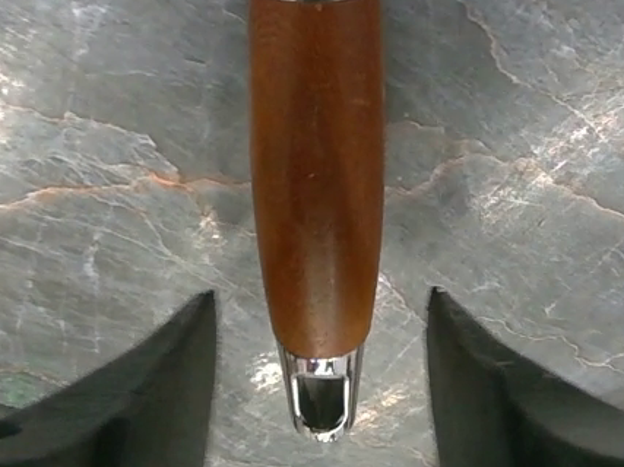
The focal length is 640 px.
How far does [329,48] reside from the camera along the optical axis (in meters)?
0.097

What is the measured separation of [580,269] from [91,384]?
0.119 meters

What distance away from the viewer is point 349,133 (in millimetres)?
106

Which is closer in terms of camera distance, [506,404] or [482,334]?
[506,404]

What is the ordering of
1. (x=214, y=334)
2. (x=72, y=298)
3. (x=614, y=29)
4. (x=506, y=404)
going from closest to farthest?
(x=506, y=404), (x=614, y=29), (x=214, y=334), (x=72, y=298)

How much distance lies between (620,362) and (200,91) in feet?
0.471

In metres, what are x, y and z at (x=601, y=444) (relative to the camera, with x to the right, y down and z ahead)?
(0.031, 0.022, 0.066)

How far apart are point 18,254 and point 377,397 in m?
0.114

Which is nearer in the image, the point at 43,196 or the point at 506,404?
the point at 506,404

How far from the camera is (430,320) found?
0.150 metres

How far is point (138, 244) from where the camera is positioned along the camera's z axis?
15.7 cm

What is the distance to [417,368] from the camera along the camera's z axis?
190mm

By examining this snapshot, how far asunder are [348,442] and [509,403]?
14.7 centimetres

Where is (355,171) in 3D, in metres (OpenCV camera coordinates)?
(0.008, -0.011, 0.111)

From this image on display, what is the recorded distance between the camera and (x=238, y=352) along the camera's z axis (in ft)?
0.616

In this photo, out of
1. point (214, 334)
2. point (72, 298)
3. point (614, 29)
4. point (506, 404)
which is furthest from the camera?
point (72, 298)

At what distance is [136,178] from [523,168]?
0.281 feet

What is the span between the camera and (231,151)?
0.137 meters

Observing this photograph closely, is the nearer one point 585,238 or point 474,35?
point 474,35

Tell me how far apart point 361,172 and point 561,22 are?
0.046 metres

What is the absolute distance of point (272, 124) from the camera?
0.349 feet

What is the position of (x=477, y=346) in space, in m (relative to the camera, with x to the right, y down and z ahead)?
(0.029, 0.020, 0.109)

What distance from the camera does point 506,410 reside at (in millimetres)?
85
